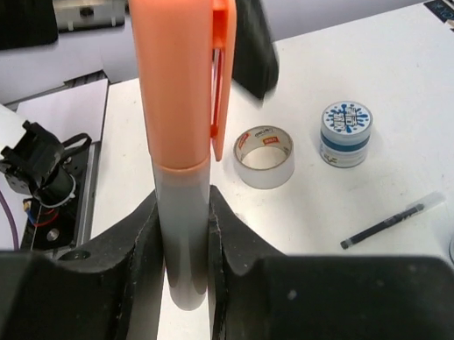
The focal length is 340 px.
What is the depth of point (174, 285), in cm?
12.0
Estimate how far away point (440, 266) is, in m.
0.034
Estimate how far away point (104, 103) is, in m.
0.710
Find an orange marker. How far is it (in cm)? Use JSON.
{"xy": [183, 20], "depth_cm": 5.6}
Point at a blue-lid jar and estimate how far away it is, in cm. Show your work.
Location: (347, 121)
Edge pixels: (345, 167), (348, 101)
Apparent size = sqrt((348 - 345)^2 + (167 - 101)^2) = 66 px
Actual size: about 9.0 cm
Depth = focal length * actual size / apparent size = 340 * 9.0 / 66 = 46.4 cm
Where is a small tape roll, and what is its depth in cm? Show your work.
Location: (264, 150)
Edge pixels: (264, 126), (264, 188)
Apparent size = 188 - 126 = 62 px
Actual size: about 9.5 cm
Depth = focal length * actual size / apparent size = 340 * 9.5 / 62 = 52.1 cm
